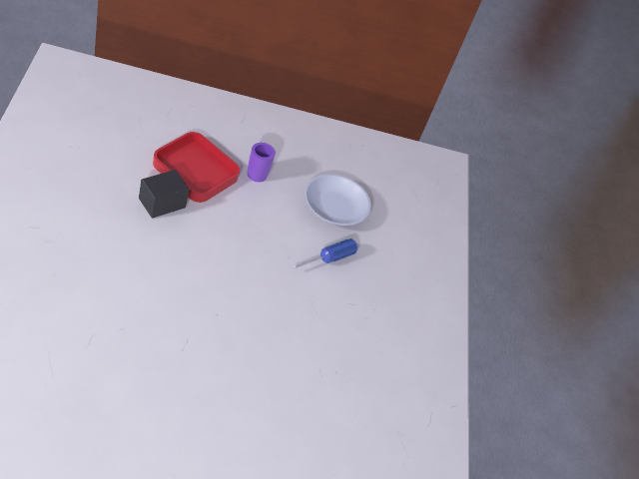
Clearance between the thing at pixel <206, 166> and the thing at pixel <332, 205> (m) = 0.088
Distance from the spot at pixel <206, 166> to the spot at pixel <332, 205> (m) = 0.174
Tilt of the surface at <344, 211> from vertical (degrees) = 90
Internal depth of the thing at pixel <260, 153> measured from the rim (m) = 0.038
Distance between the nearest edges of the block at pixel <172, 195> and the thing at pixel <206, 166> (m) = 0.007
